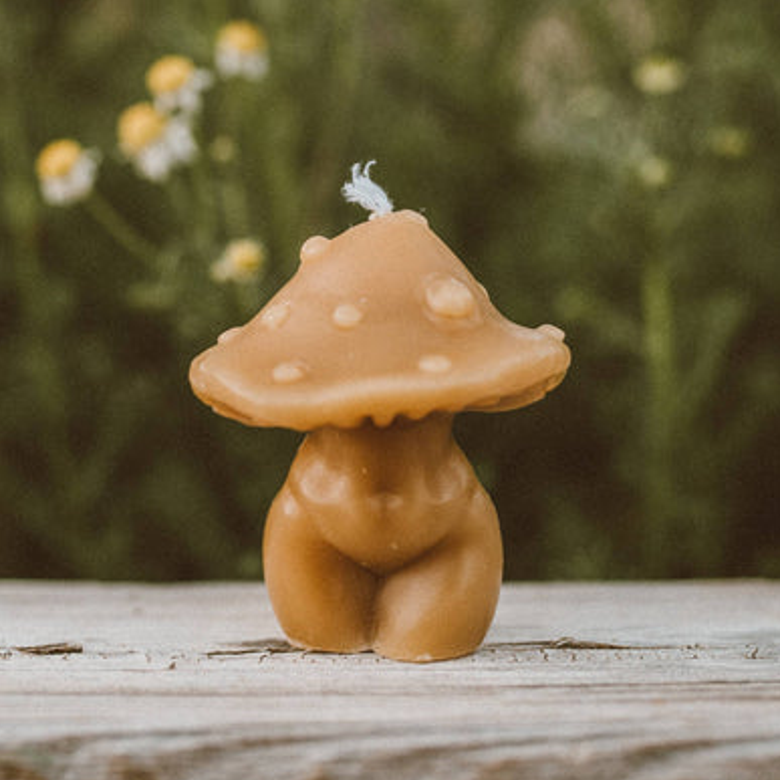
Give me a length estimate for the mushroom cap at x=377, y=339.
5.1 cm.
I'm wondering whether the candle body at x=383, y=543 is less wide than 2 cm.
No.
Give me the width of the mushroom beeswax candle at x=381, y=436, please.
5.1 cm.
